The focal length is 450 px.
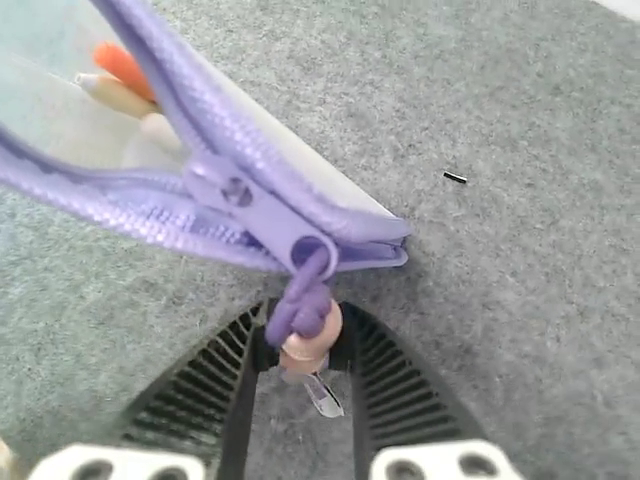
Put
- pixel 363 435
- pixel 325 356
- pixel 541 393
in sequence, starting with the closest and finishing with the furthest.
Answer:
pixel 363 435 → pixel 325 356 → pixel 541 393

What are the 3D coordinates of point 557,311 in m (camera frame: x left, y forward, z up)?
(-0.132, 0.248, -0.041)

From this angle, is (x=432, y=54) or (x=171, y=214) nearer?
(x=171, y=214)

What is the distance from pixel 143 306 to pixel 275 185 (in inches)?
7.56

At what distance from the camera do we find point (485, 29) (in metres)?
0.348

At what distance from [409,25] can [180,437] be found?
0.352 m

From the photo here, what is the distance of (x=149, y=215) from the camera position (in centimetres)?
10.9

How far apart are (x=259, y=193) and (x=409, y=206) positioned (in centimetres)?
19.4

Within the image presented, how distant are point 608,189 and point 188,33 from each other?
324mm

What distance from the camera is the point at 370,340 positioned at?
0.381 ft

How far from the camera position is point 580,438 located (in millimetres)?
219

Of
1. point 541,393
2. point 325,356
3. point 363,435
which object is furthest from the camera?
point 541,393

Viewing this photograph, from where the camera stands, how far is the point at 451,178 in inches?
11.44

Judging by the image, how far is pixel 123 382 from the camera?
0.246 meters

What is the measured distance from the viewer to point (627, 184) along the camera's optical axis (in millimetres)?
280

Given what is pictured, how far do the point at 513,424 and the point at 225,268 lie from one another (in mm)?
175

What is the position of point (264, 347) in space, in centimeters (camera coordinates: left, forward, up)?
(1.3, 11.8, -2.9)

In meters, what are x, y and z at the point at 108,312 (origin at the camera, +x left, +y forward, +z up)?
(0.120, 0.265, -0.044)

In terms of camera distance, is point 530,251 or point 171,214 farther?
point 530,251

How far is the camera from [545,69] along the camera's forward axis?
1.067ft

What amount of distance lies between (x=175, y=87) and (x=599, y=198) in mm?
272

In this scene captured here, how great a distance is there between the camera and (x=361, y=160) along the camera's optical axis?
302mm

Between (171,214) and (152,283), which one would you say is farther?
(152,283)
